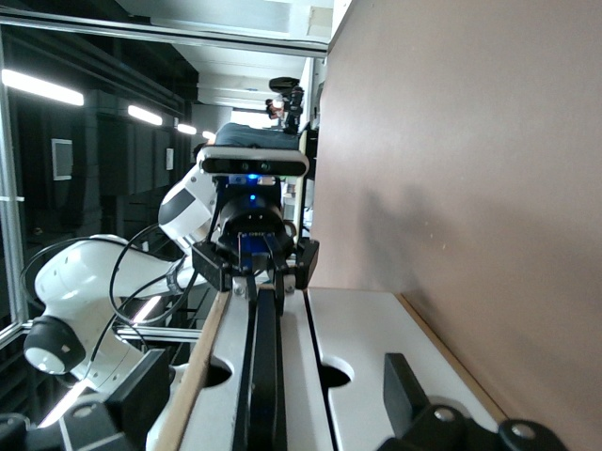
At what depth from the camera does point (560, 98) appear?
20.2cm

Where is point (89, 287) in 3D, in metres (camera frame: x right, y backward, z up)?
(-0.361, -0.611, -0.102)

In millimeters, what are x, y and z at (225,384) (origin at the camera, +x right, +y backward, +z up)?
(-49, -230, -100)

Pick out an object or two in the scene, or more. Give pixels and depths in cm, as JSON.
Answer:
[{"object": "handle", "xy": [268, 366], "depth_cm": 19.5}]

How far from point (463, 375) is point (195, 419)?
188 mm

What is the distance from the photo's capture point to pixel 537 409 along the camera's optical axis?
20.2cm

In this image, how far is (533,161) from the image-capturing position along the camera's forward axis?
0.220 meters

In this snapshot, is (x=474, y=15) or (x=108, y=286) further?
(x=108, y=286)

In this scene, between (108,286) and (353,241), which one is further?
(353,241)

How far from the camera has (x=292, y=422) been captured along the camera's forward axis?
0.652 ft

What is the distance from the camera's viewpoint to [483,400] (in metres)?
0.239

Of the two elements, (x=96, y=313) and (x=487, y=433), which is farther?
(x=96, y=313)

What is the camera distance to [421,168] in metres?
0.394

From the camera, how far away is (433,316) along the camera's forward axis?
0.341 meters

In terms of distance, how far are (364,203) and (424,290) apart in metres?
0.296

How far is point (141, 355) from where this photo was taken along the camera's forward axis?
2.641 ft

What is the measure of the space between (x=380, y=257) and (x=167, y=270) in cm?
36.0

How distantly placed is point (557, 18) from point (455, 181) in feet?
0.447
